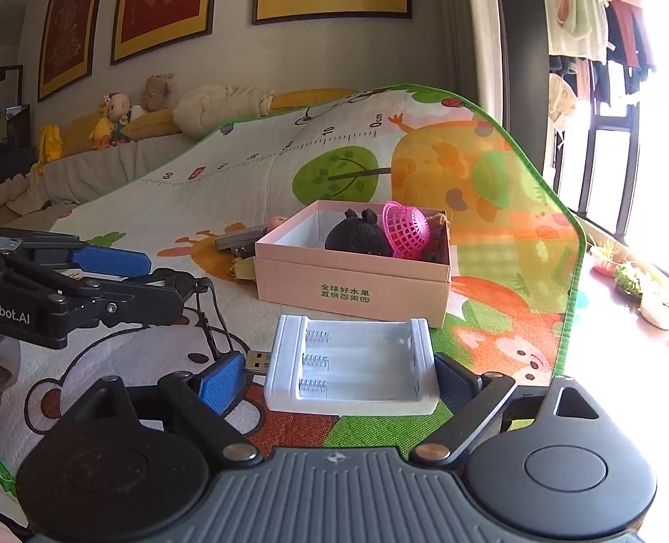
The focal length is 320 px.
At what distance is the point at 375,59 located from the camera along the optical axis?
1.157m

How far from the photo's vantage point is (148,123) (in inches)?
47.03

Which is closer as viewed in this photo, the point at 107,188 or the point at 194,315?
the point at 194,315

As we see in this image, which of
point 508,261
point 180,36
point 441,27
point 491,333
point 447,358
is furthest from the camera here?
point 180,36

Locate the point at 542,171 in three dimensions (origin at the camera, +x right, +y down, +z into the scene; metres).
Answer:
(0.738, -0.360, 0.957)

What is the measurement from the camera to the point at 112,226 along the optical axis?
0.631 m

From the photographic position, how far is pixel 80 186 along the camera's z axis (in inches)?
52.32

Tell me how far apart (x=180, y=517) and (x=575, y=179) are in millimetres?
3691

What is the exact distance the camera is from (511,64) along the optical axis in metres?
0.766

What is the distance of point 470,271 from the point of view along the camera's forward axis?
1.433ft

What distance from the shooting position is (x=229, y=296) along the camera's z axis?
1.200 ft

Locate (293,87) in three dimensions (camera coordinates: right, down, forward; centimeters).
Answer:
(-17.6, -79.2, 124.2)

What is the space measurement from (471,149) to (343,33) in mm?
1039

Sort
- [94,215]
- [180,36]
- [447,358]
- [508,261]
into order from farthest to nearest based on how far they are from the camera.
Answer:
[180,36], [94,215], [508,261], [447,358]

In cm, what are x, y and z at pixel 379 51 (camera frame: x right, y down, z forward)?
(18.7, -92.2, 114.0)

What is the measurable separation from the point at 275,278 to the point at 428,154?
348 millimetres

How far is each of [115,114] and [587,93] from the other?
9.341 feet

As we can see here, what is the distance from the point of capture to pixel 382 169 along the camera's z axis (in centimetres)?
53.0

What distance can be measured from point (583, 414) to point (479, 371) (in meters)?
0.205

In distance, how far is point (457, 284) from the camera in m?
0.404

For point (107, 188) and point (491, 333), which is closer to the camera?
point (491, 333)

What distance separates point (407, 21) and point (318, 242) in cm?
119.7

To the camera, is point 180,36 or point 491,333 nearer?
point 491,333
